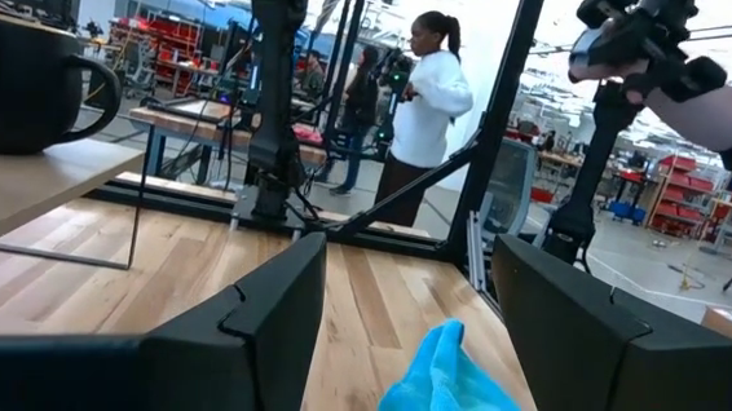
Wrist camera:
> Say the move that gets the fingers lined up with the black cup at (23,66). [centimeters] Answer in a sentence.
It needs 29.6 cm to the left and 2.9 cm up.
> distance from camera to the black cup at (23,66)? [centimeters] Answer in a sentence.
The depth is 33.2 cm.
